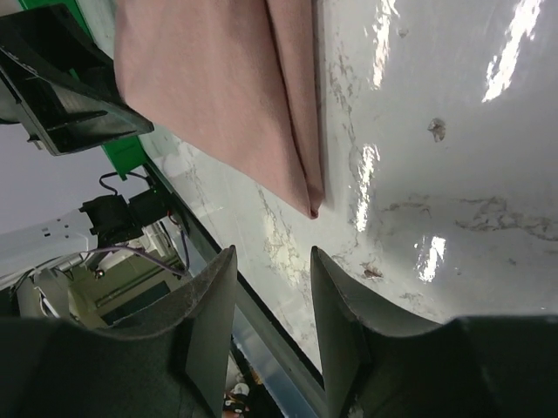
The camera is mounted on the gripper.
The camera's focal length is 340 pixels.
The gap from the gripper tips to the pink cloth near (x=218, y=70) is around 8 cm.
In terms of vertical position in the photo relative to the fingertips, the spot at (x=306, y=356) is further down.
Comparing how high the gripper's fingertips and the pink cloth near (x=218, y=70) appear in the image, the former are lower.
